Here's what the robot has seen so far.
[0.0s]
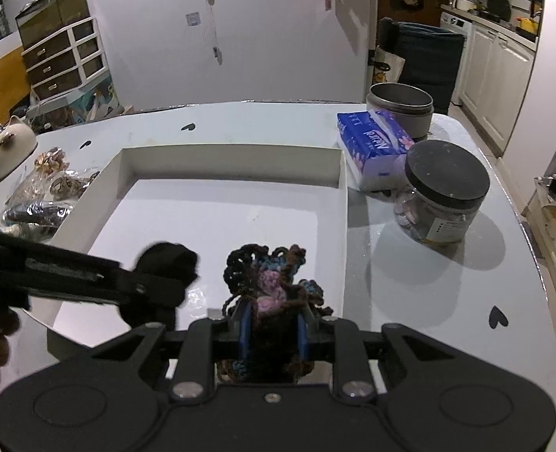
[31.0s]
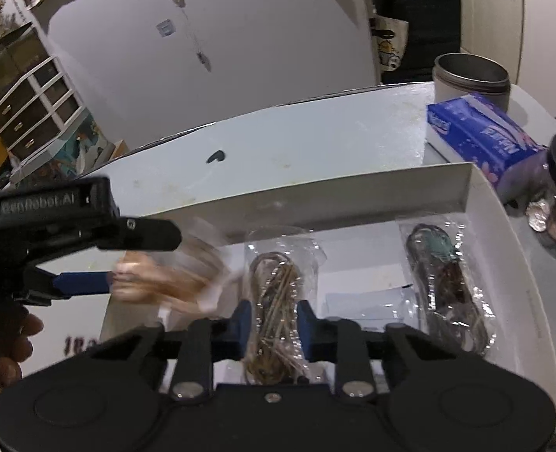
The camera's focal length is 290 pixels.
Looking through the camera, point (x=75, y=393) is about 4.3 cm away.
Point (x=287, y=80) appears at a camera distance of 97.4 cm.
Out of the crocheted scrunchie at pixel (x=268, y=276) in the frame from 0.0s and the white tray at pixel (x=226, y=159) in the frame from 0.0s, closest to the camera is the crocheted scrunchie.
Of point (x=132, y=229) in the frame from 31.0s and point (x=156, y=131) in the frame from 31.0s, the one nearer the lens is point (x=132, y=229) in the frame from 31.0s.
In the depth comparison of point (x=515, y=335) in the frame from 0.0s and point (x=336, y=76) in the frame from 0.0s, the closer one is point (x=515, y=335) in the frame from 0.0s.
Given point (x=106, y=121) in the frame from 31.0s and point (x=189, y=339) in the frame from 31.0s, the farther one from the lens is point (x=106, y=121) in the frame from 31.0s.
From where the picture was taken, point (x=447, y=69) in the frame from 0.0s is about 95.7 cm away.
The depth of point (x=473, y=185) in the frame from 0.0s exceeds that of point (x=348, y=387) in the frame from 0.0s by 18.8 cm.
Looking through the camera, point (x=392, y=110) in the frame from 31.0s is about 35.3 cm away.
